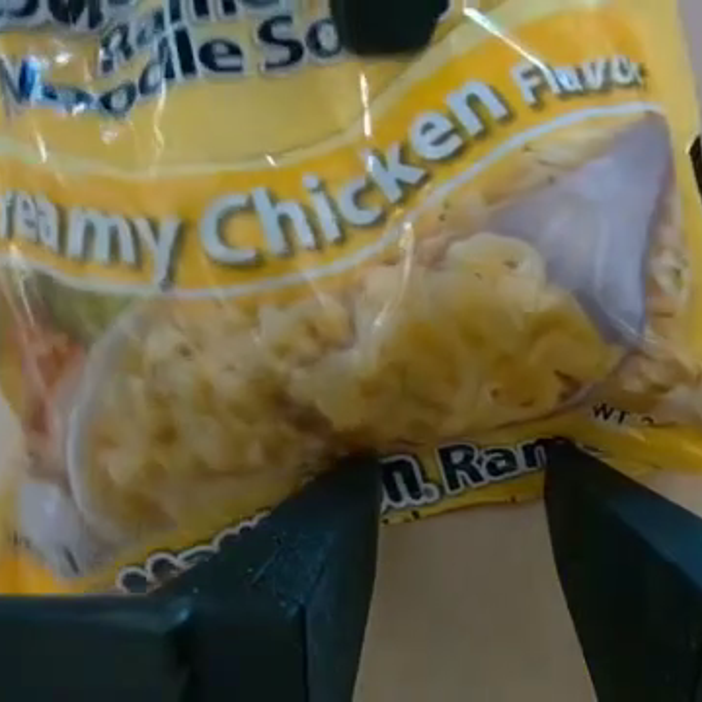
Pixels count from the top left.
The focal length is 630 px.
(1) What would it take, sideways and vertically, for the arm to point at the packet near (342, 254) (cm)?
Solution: Left 2 cm, up 4 cm
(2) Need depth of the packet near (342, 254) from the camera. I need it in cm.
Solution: 8 cm
